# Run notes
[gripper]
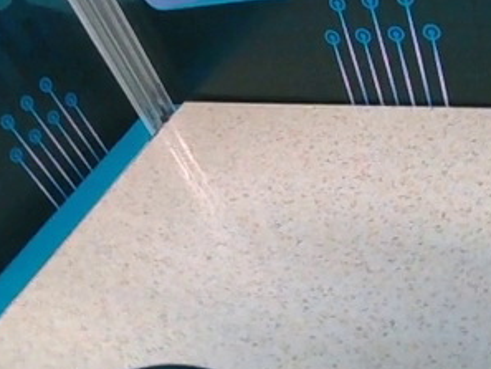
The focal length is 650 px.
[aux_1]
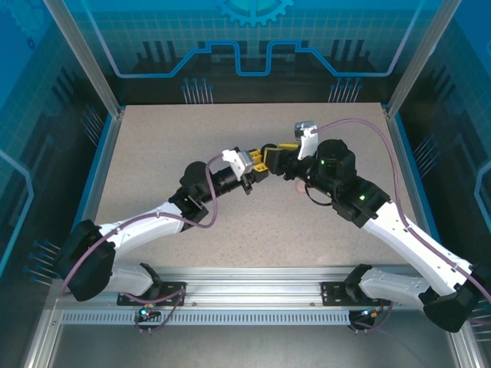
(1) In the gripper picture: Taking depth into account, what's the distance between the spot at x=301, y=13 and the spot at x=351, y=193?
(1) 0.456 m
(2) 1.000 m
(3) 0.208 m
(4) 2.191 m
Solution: (3)
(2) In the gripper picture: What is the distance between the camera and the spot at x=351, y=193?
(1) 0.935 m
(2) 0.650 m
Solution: (2)
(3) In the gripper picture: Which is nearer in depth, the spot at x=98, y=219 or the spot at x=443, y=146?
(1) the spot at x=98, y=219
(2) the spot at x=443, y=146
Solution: (2)
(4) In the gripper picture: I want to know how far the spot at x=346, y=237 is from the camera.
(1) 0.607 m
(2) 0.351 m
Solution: (1)
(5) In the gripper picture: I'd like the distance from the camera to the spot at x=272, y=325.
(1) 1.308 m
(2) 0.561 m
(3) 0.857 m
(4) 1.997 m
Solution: (2)
